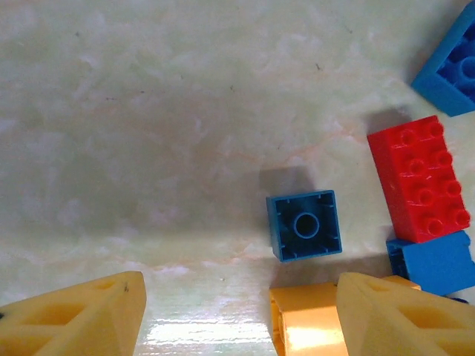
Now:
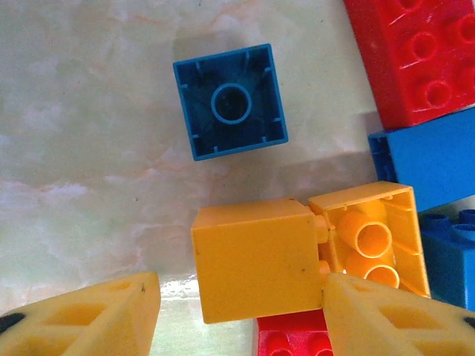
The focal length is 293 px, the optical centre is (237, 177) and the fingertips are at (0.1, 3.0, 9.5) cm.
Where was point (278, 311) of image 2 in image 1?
out of view
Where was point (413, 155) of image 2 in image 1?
[418, 262]
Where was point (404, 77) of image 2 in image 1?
[413, 211]
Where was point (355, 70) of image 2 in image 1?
[378, 198]
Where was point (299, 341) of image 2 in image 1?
out of view
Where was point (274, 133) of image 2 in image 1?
[333, 246]
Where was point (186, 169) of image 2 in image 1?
[261, 259]
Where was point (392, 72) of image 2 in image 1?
[405, 207]
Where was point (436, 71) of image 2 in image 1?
[432, 211]
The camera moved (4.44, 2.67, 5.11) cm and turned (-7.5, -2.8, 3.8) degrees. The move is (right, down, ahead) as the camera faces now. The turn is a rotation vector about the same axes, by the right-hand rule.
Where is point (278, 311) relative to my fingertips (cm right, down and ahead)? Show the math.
In image 1: out of view, so can't triangulate
Depth ≈ 9.2 cm
Right of the camera = (x - centre x) · depth / focal length = (278 - 237) · 9.2 / 293 = 1.3 cm
Down from the camera = (y - centre y) · depth / focal length = (311 - 177) · 9.2 / 293 = 4.2 cm
Offset = (right, down, depth) - fingertips = (1.3, 4.2, 9.2) - (0.1, 3.0, 9.5) = (1.2, 1.2, -0.3) cm
Would the fingertips close on that exact spot? yes
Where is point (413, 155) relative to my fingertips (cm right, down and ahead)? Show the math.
In image 1: (418, 262)
Lens distortion: small
Without the rotation = (418, 262) rotated by (7.5, 2.8, -3.8) degrees = (437, 211)
Parallax in y = 211 - 155 = 56 px
Pixels from centre = 211 - 177 = 34 px
Depth = (focal length · move down - pixels from centre · move ahead) / parallax = (293 · 2.67 - 34 · 5.11) / 56 = (782.31 - 173.74) / 56 = 608.57 / 56 = 10.9 cm
Right of the camera = (x - centre x) · depth / focal length = (413 - 237) · 10.9 / 293 = 6.5 cm
Down from the camera = (y - centre y) · depth / focal length = (155 - 177) · 10.9 / 293 = -0.8 cm
Offset = (right, down, depth) - fingertips = (6.5, -0.8, 10.9) - (0.1, 3.0, 9.5) = (6.4, -3.8, 1.4) cm
Would the fingertips close on that exact spot? no
